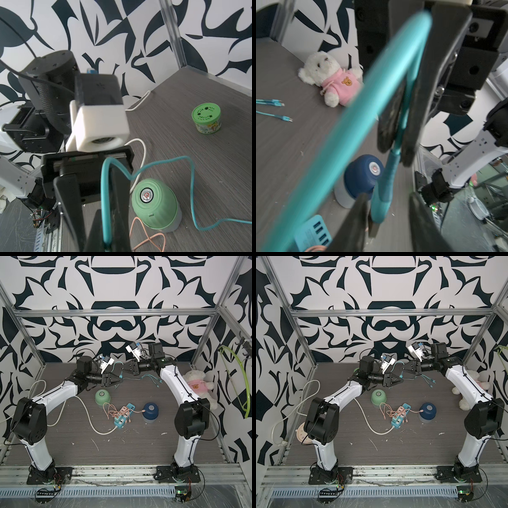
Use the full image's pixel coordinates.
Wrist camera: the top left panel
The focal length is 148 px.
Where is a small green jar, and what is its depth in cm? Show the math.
Position in the image: (206, 117)
Endpoints: (206, 103), (206, 133)
Size in pixels = 133 - 103 = 30 px
Physical size: about 8.1 cm
Depth = focal length * physical size / size in pixels = 148 * 8.1 / 30 = 40.0 cm
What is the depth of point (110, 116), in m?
0.087
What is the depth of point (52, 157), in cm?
15.7
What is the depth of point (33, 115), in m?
0.240
